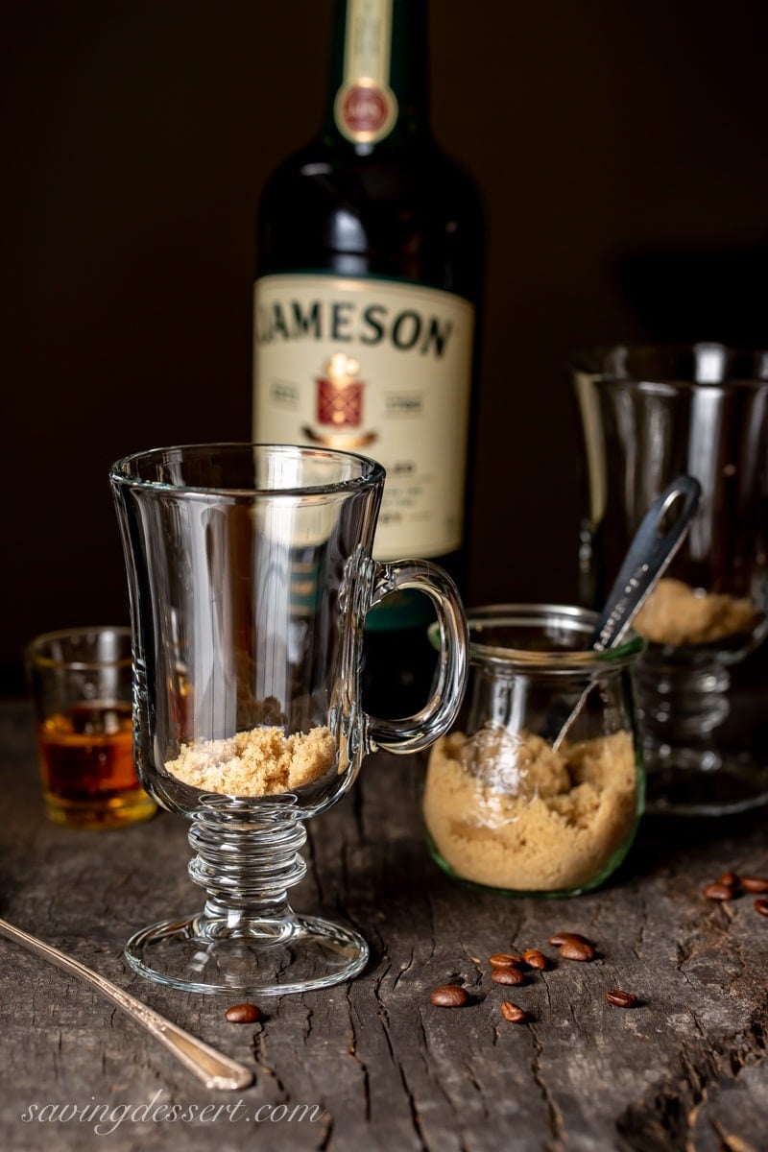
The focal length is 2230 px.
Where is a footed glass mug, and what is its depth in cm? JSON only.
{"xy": [258, 689], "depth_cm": 58.7}
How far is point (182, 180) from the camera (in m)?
0.889
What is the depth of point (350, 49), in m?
0.767
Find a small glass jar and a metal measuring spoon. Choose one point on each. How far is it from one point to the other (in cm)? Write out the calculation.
Small glass jar: at (533, 762), depth ~ 64.1 cm
Metal measuring spoon: at (634, 584), depth ~ 67.4 cm
Offset across the image ~ 6.1 cm
Depth offset = 67.4 - 64.1 = 3.3 cm
Straight-line distance = sqrt(offset across the image**2 + depth offset**2) = sqrt(6.1**2 + 3.3**2) = 6.9 cm
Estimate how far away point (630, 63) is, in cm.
89.1
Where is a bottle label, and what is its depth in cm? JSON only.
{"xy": [373, 392], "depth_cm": 75.2}
